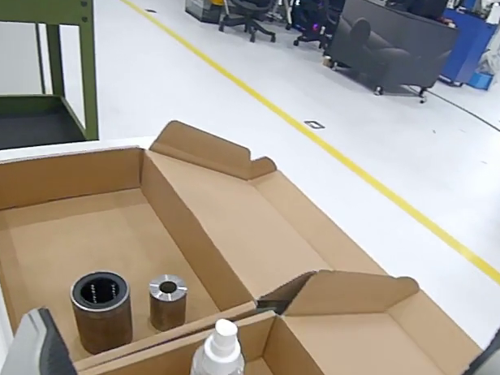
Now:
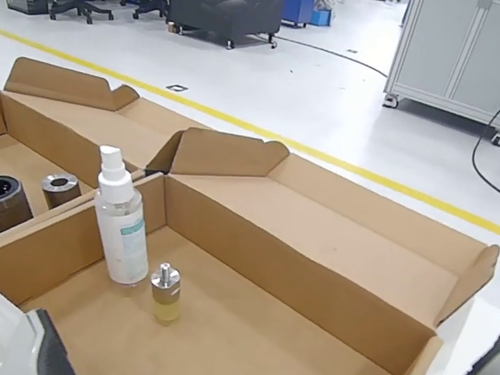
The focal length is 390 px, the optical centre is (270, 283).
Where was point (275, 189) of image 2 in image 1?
[392, 336]
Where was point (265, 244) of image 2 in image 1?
out of view
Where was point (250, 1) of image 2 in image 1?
[412, 52]
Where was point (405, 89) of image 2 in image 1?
out of view
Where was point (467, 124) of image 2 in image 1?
out of view
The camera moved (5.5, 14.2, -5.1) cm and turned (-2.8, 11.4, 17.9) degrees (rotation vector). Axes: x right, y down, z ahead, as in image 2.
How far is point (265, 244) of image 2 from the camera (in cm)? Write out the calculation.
Match in image 1: out of view, so can't triangulate
Estimated depth ≈ 39.4 cm
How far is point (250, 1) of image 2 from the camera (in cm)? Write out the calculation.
Match in image 1: (412, 52)
Lens distortion: too large to triangulate
Estimated depth ≈ 337.8 cm
